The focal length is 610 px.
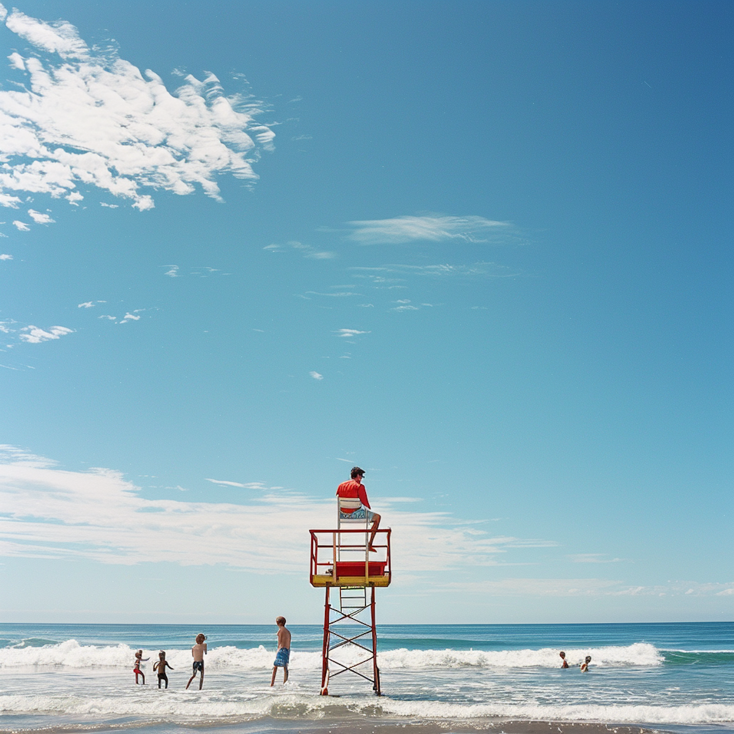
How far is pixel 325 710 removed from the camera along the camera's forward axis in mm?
15766

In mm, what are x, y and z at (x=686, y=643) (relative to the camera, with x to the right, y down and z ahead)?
(33282, 28845, 63781)

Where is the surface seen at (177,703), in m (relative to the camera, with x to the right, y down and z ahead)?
(-5.37, 9.53, 17.33)

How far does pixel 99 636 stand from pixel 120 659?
168 feet

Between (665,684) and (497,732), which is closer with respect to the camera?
(497,732)

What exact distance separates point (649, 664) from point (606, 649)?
29.3 ft

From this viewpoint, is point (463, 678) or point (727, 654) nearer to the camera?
point (463, 678)

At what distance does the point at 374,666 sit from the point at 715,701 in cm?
1195

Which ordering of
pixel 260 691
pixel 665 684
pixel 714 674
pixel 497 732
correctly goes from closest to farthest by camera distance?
1. pixel 497 732
2. pixel 260 691
3. pixel 665 684
4. pixel 714 674

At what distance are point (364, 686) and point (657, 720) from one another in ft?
33.3

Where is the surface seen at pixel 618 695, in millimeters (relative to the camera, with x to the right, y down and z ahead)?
(8958, 11696, 21812)

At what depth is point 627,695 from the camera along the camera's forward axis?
21.8 metres

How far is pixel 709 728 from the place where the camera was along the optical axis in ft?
48.8

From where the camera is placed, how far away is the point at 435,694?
21172 mm

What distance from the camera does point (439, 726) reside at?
1420 centimetres

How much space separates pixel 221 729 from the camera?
45.5 ft

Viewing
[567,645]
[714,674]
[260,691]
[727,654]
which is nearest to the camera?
[260,691]

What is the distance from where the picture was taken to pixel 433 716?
50.9 ft

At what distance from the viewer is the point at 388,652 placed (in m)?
38.3

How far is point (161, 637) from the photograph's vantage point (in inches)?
2734

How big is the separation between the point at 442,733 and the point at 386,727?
1.27 m

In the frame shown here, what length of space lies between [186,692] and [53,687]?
7652 mm
